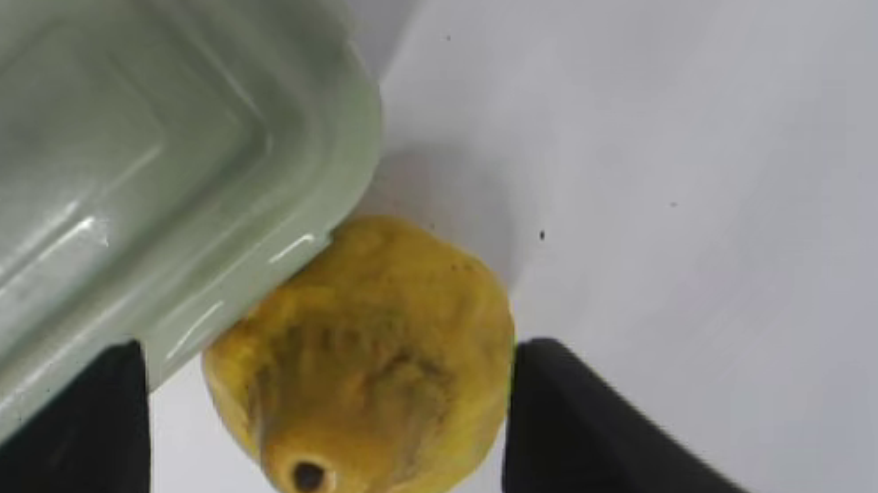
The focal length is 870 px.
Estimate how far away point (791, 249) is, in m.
0.26
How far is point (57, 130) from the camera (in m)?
0.18
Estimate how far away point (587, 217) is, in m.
0.25
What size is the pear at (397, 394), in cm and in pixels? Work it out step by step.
Physical span ≈ 6.5 cm
Opposite edges: (290, 278), (471, 474)
Span in the image = sqrt((471 - 290)^2 + (474 - 278)^2) = 267 px
